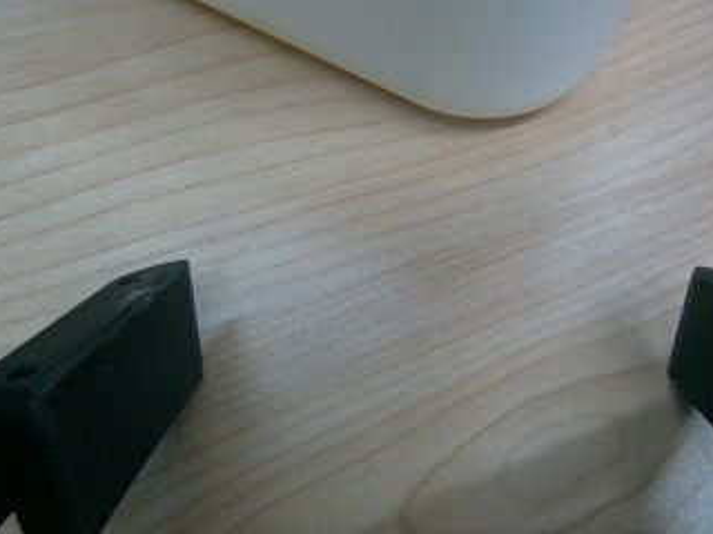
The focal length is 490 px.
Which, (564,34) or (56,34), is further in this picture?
(56,34)

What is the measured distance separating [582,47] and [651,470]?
85mm

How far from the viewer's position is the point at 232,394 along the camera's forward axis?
0.311ft

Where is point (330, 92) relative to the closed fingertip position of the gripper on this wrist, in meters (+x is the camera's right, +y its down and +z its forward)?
(-0.024, -0.053, 0.013)

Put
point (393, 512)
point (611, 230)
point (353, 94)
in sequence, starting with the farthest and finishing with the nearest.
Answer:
point (353, 94) > point (611, 230) > point (393, 512)

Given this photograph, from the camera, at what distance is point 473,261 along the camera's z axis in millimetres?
104

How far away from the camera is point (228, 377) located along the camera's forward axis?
0.096 meters

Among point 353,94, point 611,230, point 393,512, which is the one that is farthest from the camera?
point 353,94

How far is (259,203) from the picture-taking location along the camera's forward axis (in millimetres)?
113

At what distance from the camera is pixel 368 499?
0.281 feet

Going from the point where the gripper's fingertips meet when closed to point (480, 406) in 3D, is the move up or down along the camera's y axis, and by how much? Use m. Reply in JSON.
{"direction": "down", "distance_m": 0.019}

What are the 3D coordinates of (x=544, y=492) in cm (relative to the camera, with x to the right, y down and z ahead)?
(3.4, 4.1, 8.4)

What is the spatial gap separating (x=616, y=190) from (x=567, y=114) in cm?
2.4

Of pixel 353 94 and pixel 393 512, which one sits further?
pixel 353 94

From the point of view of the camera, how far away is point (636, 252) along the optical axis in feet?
0.335

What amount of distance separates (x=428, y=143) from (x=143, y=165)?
0.225 feet

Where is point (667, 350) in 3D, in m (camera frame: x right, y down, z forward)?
(0.063, 0.017, 0.093)

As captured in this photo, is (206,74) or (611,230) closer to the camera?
(611,230)

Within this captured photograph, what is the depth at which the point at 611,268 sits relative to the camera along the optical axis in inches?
3.98

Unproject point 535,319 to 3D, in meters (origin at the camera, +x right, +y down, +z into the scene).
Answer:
(0.037, 0.011, 0.097)

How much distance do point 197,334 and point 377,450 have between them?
0.038 metres

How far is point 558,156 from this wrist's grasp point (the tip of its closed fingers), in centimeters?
4.6

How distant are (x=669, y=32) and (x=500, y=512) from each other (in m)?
0.135

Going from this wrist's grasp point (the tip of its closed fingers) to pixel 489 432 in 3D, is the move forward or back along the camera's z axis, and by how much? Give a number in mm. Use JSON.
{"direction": "back", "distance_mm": 24}

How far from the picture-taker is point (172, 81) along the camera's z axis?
0.428ft

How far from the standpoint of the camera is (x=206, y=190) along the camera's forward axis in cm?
11.5

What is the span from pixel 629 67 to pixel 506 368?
9.2 cm
